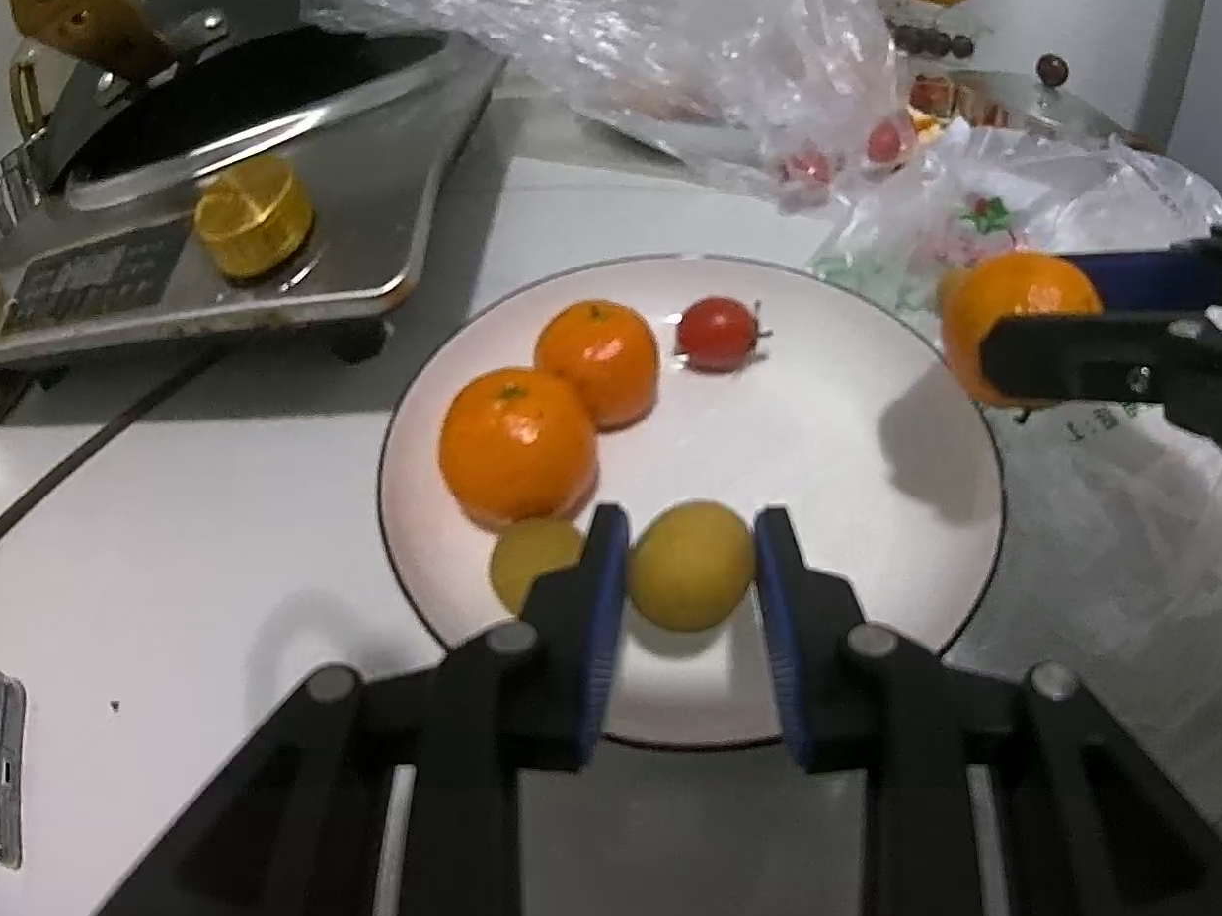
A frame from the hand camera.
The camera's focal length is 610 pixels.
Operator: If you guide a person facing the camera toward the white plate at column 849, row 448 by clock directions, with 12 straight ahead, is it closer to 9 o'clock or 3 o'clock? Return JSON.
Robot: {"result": "9 o'clock"}
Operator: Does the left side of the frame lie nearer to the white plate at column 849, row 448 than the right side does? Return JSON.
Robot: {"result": "no"}
